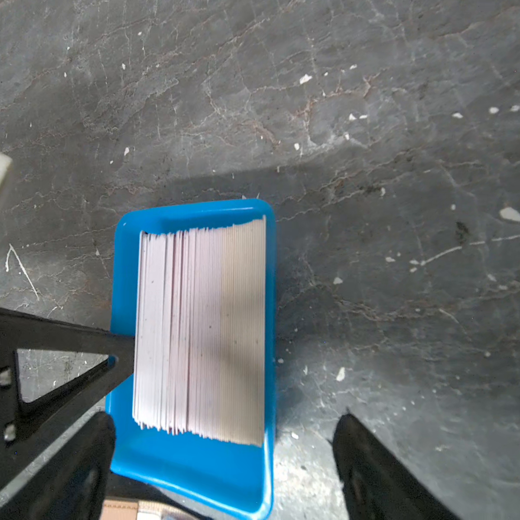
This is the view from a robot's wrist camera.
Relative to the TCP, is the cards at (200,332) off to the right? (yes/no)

no

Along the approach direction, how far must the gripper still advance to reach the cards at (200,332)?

approx. 3.9 cm

